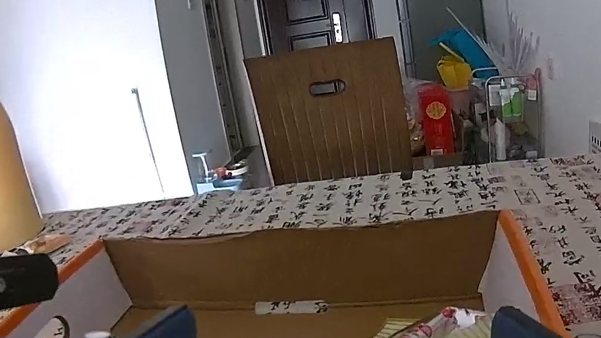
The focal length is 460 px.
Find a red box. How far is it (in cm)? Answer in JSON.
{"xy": [433, 98], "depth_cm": 174.4}
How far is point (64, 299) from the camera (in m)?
0.294
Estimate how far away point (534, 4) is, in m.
1.713
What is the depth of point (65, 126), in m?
2.698
